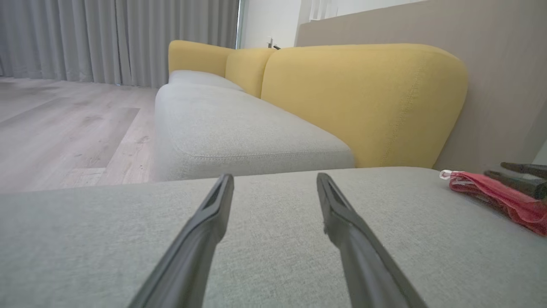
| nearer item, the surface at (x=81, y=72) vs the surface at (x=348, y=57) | the surface at (x=348, y=57) |
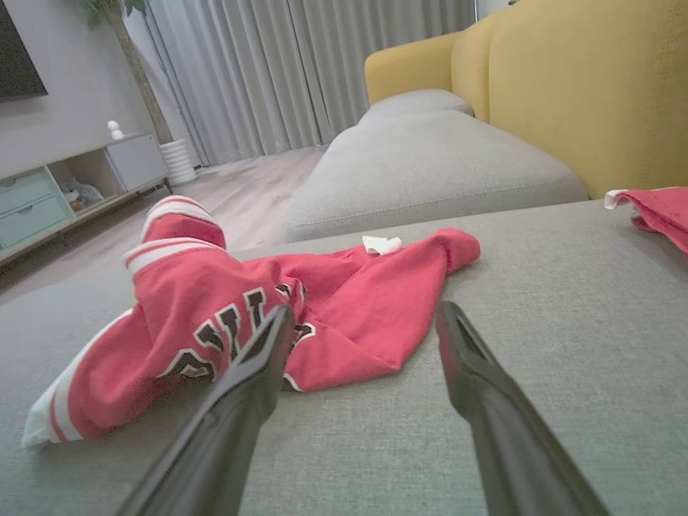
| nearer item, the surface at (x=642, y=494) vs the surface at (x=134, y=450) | the surface at (x=642, y=494) |
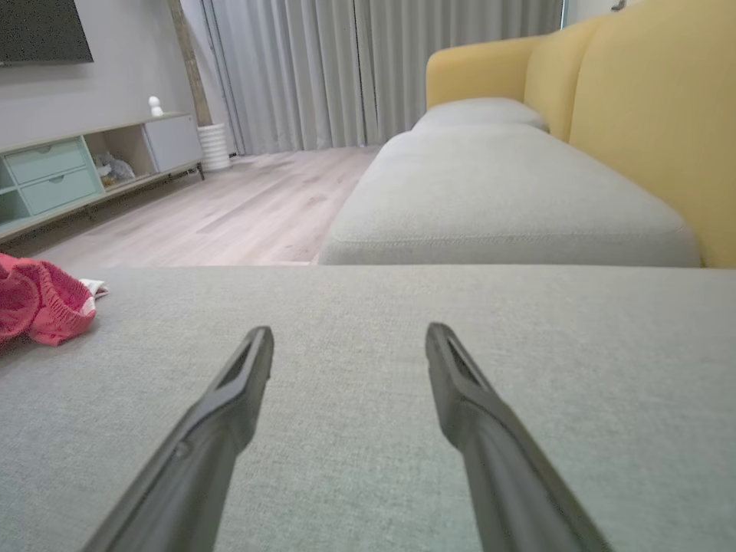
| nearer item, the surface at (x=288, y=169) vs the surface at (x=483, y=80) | the surface at (x=483, y=80) |
